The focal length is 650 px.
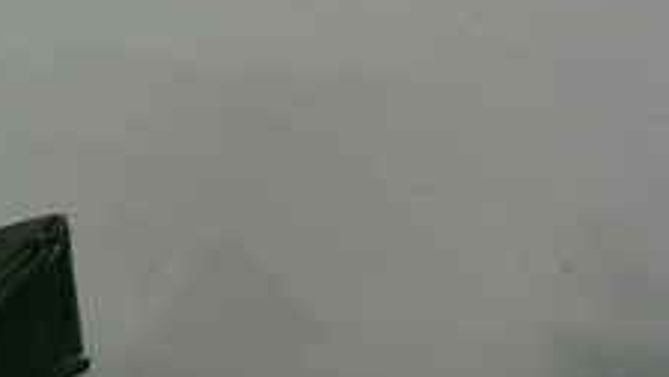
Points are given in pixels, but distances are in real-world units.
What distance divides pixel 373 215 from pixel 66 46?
0.088m

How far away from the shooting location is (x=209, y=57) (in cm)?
15.7

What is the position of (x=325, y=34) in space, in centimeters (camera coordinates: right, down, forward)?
(-0.2, -3.8, 16.2)

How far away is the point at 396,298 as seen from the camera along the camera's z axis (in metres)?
0.126

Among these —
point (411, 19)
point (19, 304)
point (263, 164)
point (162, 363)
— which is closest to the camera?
point (19, 304)

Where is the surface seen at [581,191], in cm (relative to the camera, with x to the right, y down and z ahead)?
(5.3, 0.1, 13.9)

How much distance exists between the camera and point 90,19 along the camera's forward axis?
0.164 meters

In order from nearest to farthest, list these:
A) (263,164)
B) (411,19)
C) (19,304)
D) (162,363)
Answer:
1. (19,304)
2. (162,363)
3. (263,164)
4. (411,19)

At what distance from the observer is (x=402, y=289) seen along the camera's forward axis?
127mm

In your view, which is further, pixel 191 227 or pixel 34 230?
pixel 191 227

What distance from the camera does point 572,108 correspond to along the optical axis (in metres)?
0.151

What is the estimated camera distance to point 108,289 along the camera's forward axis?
0.125 metres

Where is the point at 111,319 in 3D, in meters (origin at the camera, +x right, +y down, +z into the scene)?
(-0.042, 0.025, 0.121)

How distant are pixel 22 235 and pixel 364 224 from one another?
0.232 ft

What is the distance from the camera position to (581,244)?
0.133m

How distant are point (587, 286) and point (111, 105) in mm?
111

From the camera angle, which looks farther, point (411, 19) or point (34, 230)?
point (411, 19)

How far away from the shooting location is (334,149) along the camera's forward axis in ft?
0.471

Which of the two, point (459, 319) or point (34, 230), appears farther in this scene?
point (459, 319)

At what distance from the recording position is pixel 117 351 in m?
0.118

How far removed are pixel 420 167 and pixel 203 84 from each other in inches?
2.15

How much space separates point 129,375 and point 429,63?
97mm

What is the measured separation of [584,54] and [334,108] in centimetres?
6.4
